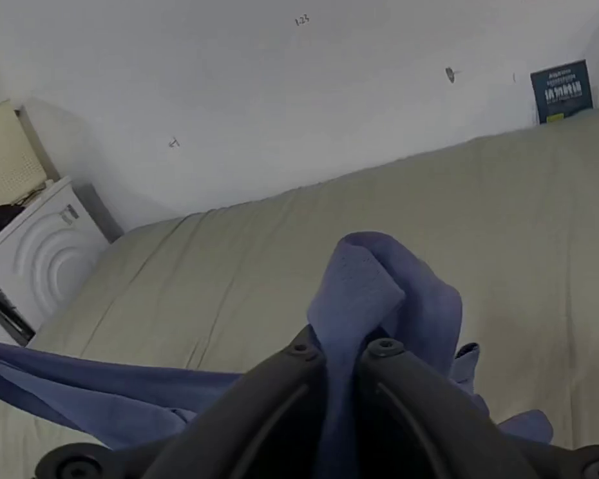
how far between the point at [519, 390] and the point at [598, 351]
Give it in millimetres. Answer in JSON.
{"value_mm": 110}
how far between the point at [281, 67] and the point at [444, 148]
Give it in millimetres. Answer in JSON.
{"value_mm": 540}
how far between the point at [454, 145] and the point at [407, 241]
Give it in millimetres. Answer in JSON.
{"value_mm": 464}
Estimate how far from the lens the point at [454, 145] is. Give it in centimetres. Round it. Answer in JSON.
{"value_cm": 97}
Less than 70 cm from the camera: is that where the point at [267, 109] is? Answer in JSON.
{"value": false}
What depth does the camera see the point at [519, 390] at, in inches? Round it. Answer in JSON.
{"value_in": 14}
